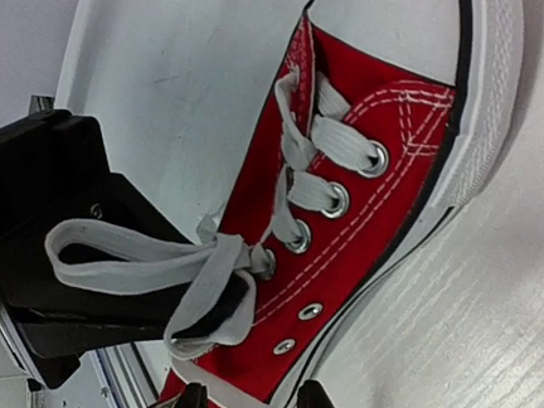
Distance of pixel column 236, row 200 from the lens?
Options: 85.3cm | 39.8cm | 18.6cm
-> 18.6cm
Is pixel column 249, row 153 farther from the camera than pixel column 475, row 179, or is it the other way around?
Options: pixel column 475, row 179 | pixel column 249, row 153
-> pixel column 249, row 153
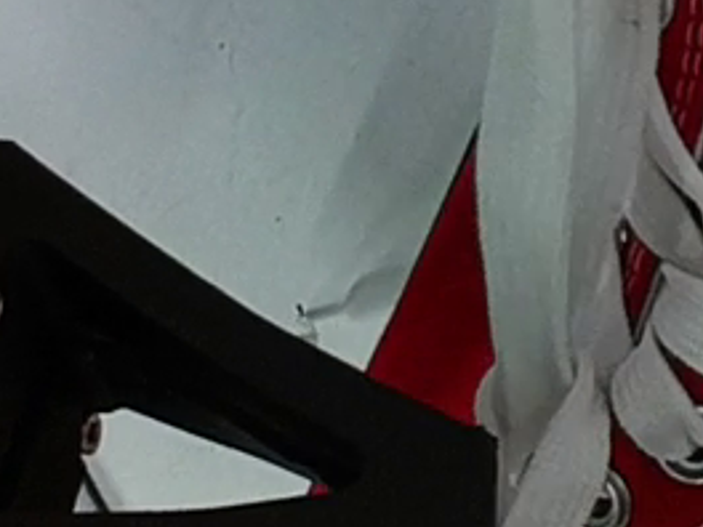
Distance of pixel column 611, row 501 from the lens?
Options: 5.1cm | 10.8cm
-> 10.8cm
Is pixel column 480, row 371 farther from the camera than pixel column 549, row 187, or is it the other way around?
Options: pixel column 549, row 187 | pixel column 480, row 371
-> pixel column 480, row 371
